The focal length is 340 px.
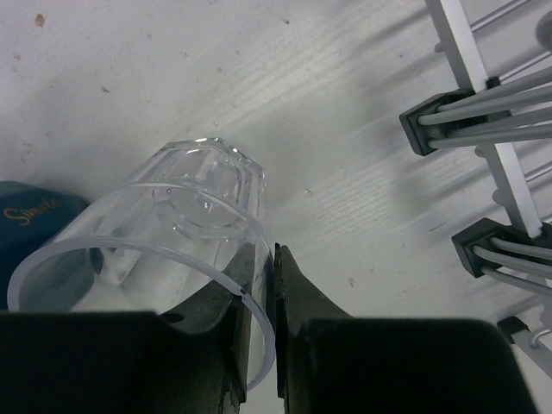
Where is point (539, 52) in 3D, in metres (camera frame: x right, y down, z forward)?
(0.137, -0.084, 0.177)

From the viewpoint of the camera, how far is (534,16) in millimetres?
173

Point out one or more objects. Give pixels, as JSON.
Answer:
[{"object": "clear glass", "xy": [173, 224]}]

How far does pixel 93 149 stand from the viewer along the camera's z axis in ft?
0.645

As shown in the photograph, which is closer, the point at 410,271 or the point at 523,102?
the point at 523,102

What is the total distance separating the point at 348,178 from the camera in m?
0.198

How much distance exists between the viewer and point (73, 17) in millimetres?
178

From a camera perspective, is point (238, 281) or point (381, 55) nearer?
point (238, 281)

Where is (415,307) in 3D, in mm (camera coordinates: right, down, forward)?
(88, 64, 220)

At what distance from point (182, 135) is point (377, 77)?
0.374ft

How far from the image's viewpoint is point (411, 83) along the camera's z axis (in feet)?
0.600

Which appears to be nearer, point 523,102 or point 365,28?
point 523,102

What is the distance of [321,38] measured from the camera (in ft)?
0.584

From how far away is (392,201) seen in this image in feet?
0.659

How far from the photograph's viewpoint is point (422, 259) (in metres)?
0.210

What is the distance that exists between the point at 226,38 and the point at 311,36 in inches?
1.80

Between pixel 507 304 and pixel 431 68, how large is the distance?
0.517 feet

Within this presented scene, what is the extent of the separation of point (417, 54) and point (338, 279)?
0.137 meters
